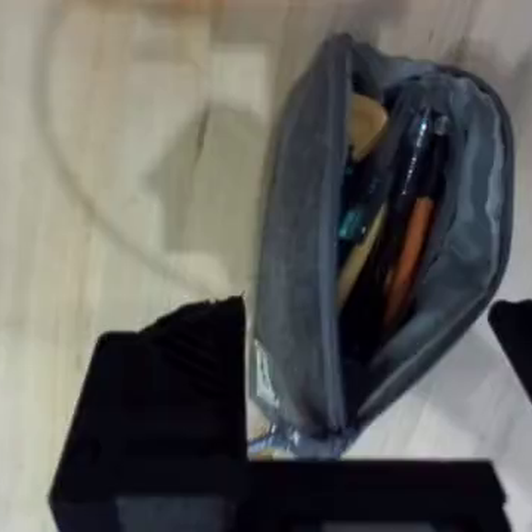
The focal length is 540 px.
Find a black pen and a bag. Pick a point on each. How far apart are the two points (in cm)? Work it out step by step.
Black pen: pixel (411, 163), depth ≈ 27.8 cm
Bag: pixel (305, 266), depth ≈ 25.8 cm
Difference across the image ≈ 7.8 cm
Depth difference = 27.8 - 25.8 = 2.0 cm
Total distance = sqrt(difference across the image^2 + depth difference^2) = sqrt(7.8^2 + 2.0^2) = 8.1 cm
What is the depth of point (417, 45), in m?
0.297
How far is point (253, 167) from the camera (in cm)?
32.0
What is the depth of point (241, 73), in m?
0.304
